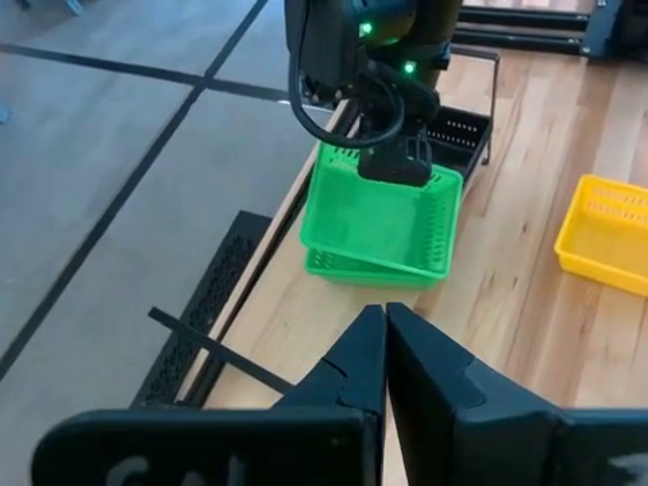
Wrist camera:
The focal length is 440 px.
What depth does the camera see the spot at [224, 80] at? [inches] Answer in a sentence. The spot at [224, 80] has a depth from the camera of 92.4 in.
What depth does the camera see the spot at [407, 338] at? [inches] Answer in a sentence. The spot at [407, 338] has a depth from the camera of 3.3 in.
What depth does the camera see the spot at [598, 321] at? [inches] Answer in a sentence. The spot at [598, 321] has a depth from the camera of 19.0 in.
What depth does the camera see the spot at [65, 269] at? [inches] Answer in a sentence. The spot at [65, 269] has a depth from the camera of 78.4 in.
